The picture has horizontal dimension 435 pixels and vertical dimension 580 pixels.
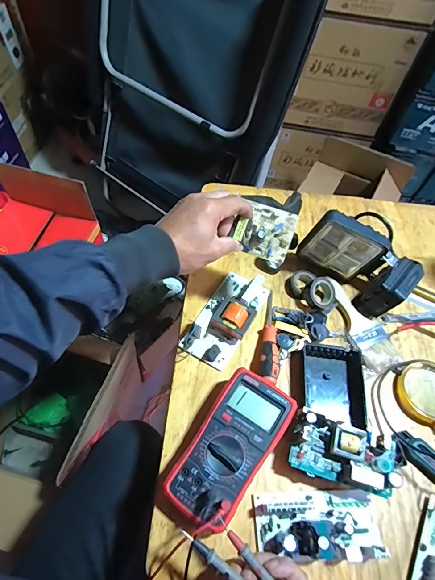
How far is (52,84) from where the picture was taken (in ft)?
4.184

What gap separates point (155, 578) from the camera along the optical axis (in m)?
0.355

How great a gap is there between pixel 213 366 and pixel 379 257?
0.984 ft

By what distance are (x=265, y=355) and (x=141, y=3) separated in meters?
0.933

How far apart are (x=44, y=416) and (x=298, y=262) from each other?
69.1cm

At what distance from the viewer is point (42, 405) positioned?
822 mm

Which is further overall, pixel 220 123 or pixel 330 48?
pixel 330 48

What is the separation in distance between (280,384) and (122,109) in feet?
3.099

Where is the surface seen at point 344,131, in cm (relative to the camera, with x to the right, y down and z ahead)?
(42.4, -52.7, 124.5)

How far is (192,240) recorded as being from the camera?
0.399m

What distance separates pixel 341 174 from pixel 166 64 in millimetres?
650

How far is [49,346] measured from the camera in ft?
1.013

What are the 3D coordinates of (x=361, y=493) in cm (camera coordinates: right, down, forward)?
(18.1, 25.6, 42.5)

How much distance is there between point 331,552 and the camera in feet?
1.170

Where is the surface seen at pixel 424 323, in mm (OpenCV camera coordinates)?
(329, 57, 573)

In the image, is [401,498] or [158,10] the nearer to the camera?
[401,498]

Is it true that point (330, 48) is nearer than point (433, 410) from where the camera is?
No

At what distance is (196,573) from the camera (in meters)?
0.368

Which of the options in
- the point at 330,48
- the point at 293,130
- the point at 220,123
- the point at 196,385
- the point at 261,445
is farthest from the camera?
the point at 293,130

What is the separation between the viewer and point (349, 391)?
50.1 cm

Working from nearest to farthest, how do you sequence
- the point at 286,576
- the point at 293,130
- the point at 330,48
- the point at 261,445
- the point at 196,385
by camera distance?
the point at 286,576, the point at 261,445, the point at 196,385, the point at 330,48, the point at 293,130

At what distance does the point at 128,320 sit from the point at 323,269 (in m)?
0.651

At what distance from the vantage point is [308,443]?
1.390ft
